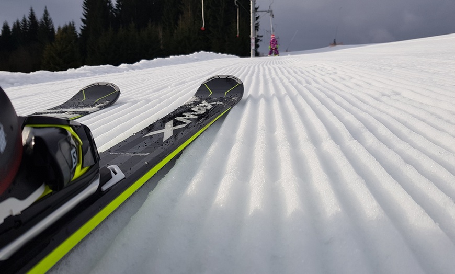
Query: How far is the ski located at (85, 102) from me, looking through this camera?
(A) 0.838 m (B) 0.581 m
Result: A
